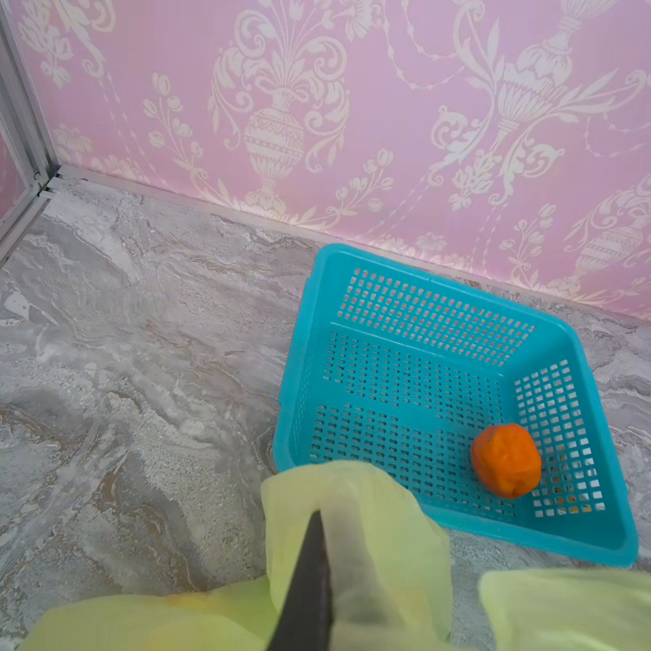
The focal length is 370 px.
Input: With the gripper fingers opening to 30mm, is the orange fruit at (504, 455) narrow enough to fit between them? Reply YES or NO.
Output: NO
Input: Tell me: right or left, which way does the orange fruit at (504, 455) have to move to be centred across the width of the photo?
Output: left
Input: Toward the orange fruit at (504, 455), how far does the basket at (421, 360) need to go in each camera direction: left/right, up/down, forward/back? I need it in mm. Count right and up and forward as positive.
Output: [64, -85, -112]
